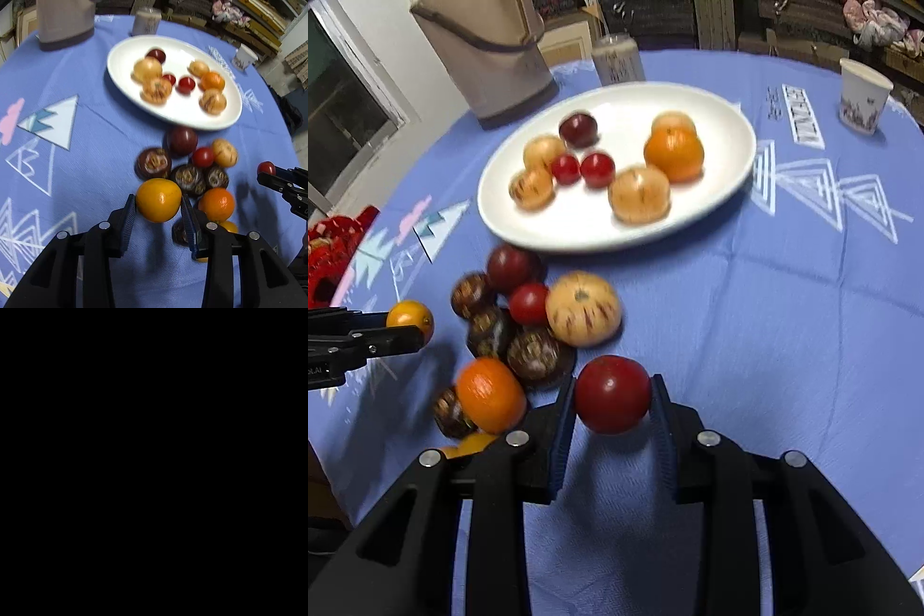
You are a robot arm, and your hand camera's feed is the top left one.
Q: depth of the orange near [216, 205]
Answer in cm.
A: 14.4 centimetres, roughly.
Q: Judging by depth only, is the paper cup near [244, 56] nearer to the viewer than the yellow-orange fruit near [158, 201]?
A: No
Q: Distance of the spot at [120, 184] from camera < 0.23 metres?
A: Yes
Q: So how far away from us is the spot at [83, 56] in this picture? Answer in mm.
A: Approximately 226 millimetres.
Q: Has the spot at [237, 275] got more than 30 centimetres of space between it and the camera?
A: No
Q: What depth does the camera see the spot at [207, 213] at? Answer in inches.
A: 5.8 inches.
